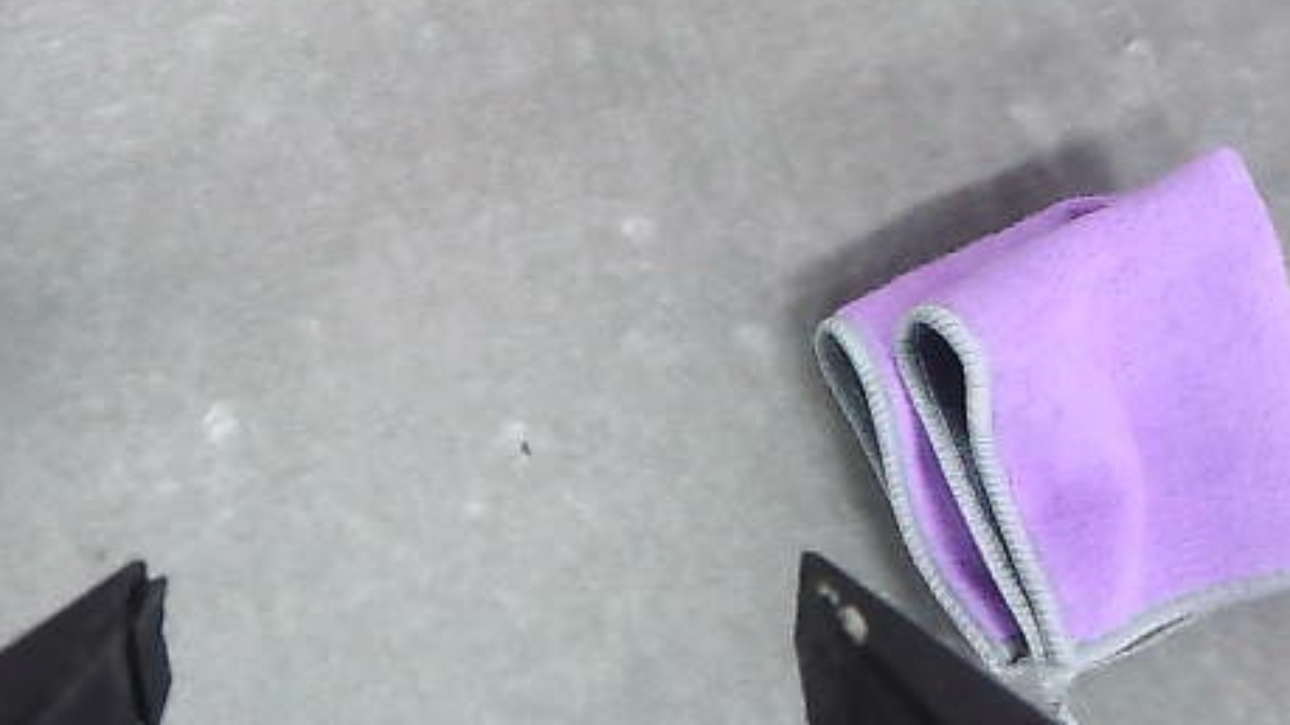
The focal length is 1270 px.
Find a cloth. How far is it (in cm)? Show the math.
Position in the image: (1080, 397)
Edges: (1017, 222), (1176, 622)
Size in the image = √((1176 - 1017)² + (622 - 222)²) = 430 px
Real size ≈ 11.7 cm
Depth = focal length · real size / size in the image = 1270 · 11.7 / 430 = 34.6 cm
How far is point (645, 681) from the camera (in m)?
0.337
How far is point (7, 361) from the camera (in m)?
0.325
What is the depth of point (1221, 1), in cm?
41.3
